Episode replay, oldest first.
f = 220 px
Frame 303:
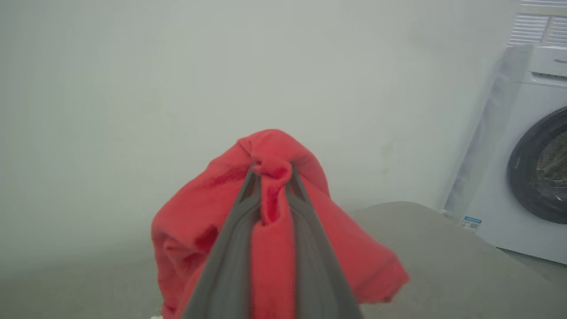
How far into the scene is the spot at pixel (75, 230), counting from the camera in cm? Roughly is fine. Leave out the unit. 49
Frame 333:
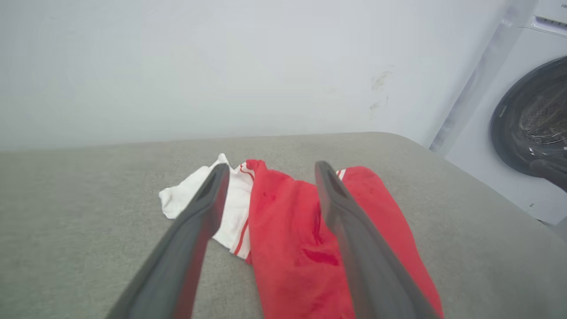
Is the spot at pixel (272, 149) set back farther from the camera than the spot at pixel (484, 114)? No.
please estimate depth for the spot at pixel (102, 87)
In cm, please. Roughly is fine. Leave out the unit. 46
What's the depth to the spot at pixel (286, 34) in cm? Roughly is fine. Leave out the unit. 56
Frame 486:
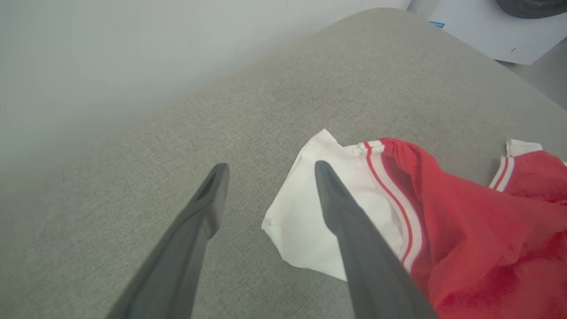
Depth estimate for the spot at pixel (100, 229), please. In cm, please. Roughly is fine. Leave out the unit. 18
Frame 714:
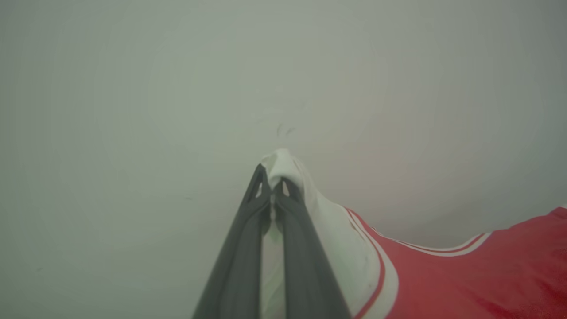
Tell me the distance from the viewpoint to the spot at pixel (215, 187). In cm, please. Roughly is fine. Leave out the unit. 27
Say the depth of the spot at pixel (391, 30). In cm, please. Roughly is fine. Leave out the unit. 23
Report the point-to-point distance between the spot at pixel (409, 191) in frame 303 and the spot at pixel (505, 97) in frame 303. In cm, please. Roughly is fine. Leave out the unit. 49
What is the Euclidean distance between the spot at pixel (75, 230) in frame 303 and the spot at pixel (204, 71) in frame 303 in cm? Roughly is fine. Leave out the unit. 48
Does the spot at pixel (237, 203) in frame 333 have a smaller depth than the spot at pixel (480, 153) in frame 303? Yes.
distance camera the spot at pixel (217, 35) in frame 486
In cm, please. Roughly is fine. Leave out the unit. 41
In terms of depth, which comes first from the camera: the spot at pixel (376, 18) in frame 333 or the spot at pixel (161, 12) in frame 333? spot at pixel (161, 12) in frame 333
